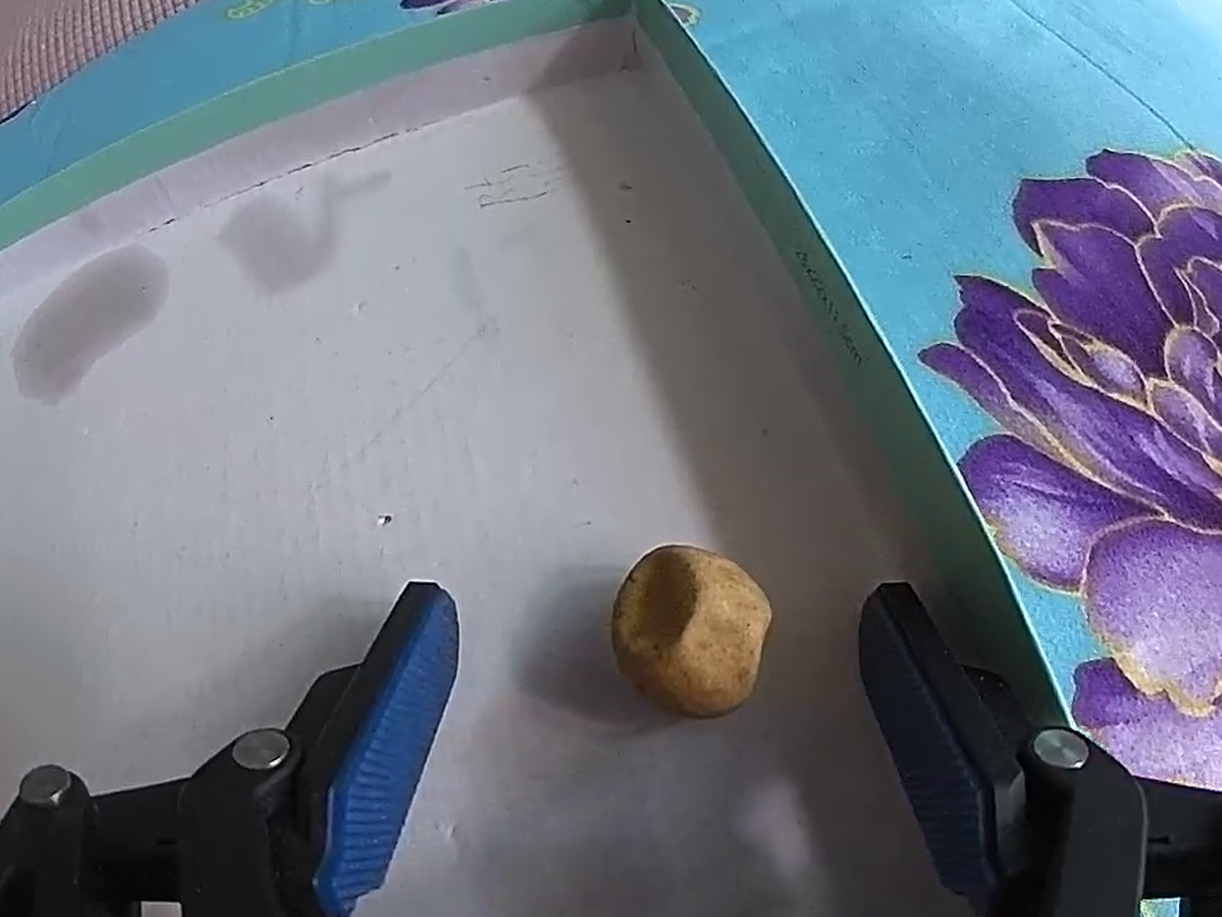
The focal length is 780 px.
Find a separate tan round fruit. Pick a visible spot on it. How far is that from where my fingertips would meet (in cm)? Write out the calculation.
Where the fingertips would meet: at (659, 612), depth ≈ 12.9 cm
Separate tan round fruit: at (688, 610), depth ≈ 10.7 cm
Forward = object depth - fingertip depth = 10.7 - 12.9 = -2.2 cm
Right of the fingertips ≈ 0.4 cm
Down from the fingertips ≈ -0.7 cm
Distance = sqrt(forward^2 + right^2 + down^2) = sqrt((-2.2)^2 + 0.4^2 + (-0.7)^2) = 2.3 cm
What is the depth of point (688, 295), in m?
0.163
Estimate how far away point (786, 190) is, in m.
0.140
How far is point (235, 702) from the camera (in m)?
0.123
